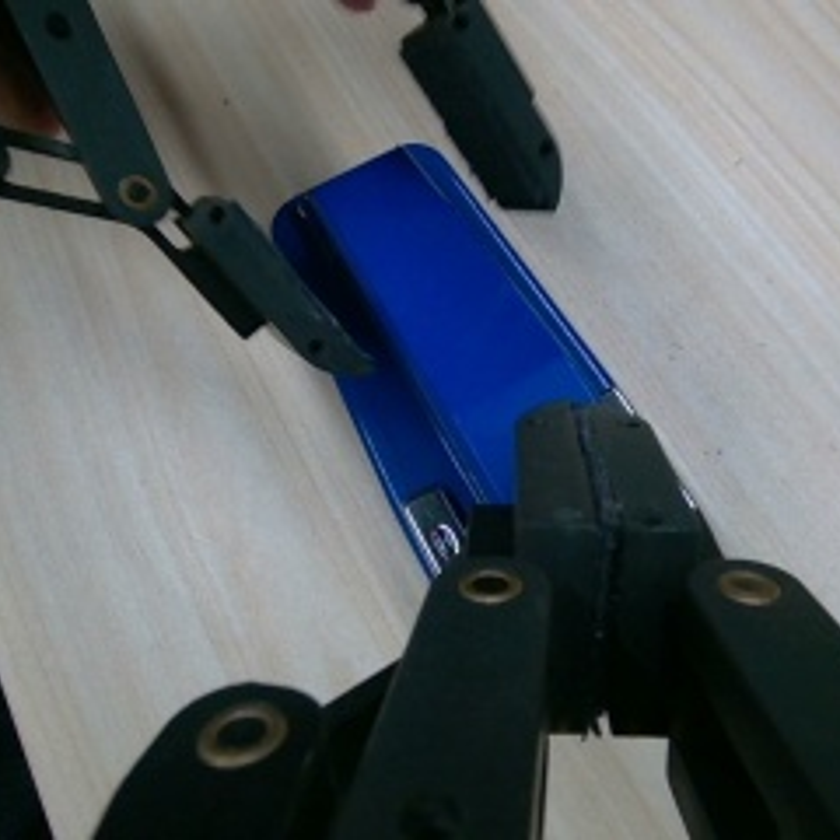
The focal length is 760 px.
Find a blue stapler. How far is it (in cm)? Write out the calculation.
Position in the image: (393, 246)
Endpoints: (346, 394), (546, 294)
Span in the image = √((546 - 346)² + (394 - 294)²) = 224 px
Actual span ≈ 5.1 cm
Distance from the camera = focal length × actual span / span in the image = 760 × 5.1 / 224 = 17.3 cm
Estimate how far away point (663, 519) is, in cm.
7.7
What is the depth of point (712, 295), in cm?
19.0
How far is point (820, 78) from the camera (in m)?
0.21
